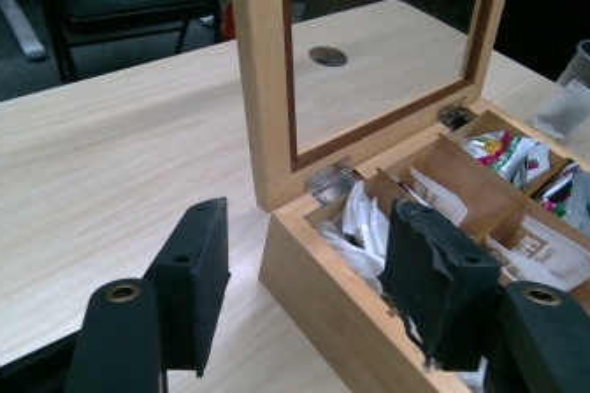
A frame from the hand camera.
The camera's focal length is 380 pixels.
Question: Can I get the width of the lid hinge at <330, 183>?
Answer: 0.019 m

